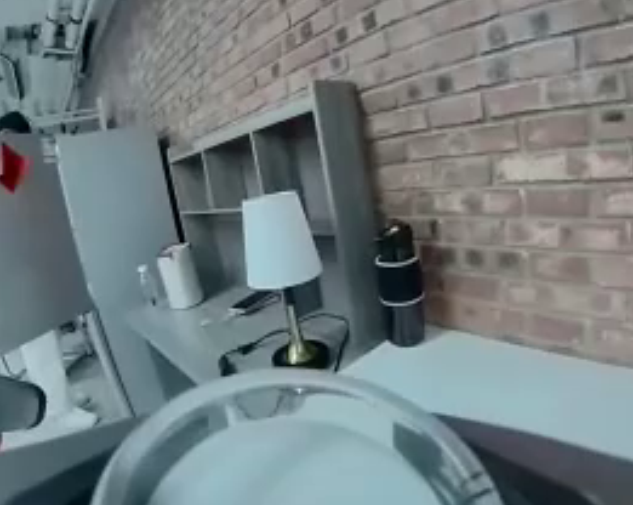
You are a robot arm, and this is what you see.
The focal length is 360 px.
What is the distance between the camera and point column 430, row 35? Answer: 0.634 m
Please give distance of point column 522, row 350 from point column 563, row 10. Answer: 0.599 m
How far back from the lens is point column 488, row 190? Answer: 0.651 m
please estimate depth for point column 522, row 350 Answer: 0.660 m
